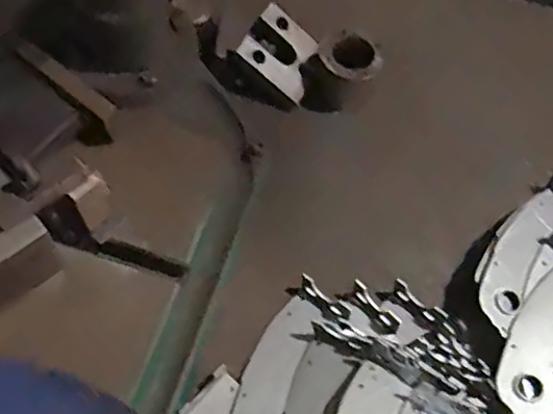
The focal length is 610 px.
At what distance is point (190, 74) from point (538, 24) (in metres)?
0.494

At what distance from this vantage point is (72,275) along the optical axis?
0.546m

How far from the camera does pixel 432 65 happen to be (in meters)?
0.859

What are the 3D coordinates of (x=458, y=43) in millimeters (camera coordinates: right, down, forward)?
(251, -226, 860)

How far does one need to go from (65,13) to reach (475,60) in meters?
0.549

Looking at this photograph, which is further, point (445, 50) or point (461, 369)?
point (445, 50)

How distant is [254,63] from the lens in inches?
28.49

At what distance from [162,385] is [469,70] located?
0.597m

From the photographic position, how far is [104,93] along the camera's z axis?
626 millimetres

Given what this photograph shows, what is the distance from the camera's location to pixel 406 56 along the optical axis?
85.1 centimetres

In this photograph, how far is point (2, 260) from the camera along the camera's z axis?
48.7cm

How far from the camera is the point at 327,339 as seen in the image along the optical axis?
0.593 m

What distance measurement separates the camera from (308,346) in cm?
60.2

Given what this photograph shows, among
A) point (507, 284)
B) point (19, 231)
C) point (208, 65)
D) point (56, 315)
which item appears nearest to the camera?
point (19, 231)

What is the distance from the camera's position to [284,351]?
60.2 centimetres

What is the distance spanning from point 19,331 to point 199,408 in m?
0.181

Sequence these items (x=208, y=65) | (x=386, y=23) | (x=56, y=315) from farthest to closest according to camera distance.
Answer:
(x=386, y=23)
(x=208, y=65)
(x=56, y=315)

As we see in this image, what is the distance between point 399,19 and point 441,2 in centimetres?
6.3

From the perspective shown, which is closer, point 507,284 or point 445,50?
point 507,284

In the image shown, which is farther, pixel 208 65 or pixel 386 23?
pixel 386 23

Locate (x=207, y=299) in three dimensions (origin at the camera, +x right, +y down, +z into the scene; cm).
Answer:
(-6.8, 9.0, 59.7)

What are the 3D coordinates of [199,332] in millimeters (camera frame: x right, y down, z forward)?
(-74, 120, 583)

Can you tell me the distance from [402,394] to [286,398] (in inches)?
4.22
